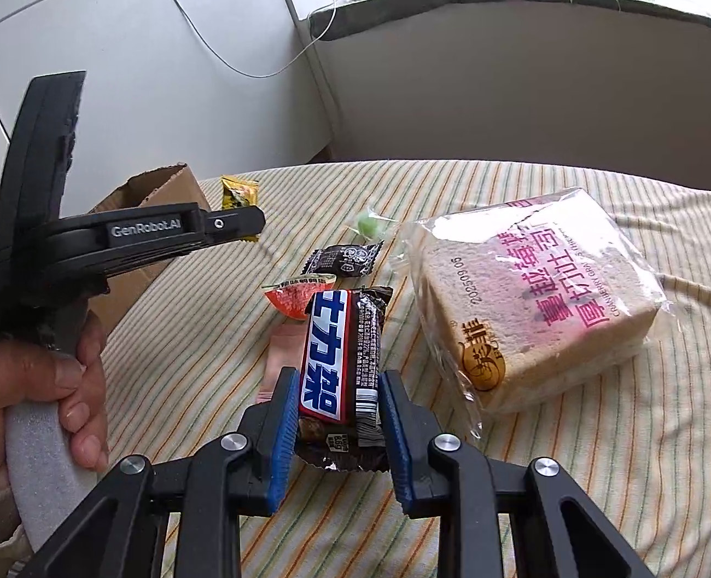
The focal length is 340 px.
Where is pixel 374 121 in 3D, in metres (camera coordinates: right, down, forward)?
(0.047, -0.377, 0.694)

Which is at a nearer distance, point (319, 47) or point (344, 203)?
point (344, 203)

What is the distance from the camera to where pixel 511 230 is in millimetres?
133

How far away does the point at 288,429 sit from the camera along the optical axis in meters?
0.084

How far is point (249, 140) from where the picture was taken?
54.6 centimetres

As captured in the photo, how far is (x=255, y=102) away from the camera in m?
0.536

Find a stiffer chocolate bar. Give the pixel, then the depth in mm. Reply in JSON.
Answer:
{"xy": [338, 363], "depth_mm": 106}

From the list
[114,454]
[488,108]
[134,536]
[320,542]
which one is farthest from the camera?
[488,108]

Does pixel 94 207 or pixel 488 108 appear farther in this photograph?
pixel 488 108

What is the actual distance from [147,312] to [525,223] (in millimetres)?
261

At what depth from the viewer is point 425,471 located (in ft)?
0.228

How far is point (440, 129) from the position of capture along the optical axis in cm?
63.9

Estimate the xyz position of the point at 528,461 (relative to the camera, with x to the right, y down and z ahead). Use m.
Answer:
(0.066, 0.064, 0.102)

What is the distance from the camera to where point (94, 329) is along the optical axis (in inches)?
4.61

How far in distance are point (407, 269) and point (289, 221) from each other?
11.7 cm

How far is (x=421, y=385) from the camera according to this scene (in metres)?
0.140

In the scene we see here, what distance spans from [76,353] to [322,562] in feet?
0.433

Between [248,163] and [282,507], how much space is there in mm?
570
